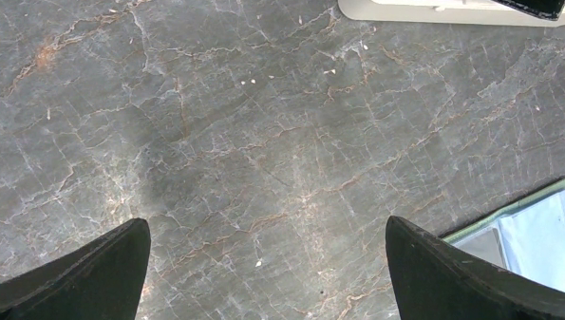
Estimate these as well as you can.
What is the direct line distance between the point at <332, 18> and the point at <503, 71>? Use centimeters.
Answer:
About 15.4 cm.
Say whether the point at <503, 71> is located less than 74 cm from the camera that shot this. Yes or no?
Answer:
yes
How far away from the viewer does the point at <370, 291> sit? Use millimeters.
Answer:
Roughly 326 mm.
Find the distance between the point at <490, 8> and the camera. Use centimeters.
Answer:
Roughly 26.6 cm.
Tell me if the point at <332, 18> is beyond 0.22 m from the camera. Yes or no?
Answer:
yes
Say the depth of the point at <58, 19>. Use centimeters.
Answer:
Around 26.0 cm.
